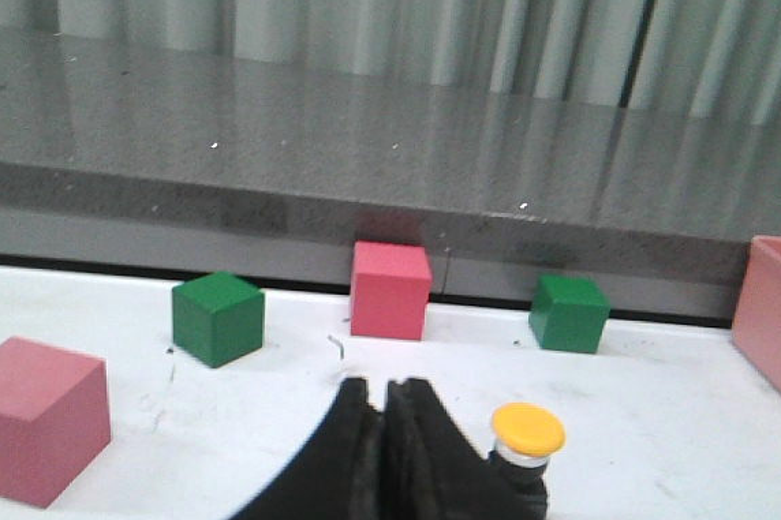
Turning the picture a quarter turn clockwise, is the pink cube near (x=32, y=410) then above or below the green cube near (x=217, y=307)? above
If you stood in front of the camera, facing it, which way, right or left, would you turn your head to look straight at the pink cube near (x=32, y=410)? right
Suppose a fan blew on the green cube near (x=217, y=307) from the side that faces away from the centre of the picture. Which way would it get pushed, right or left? right
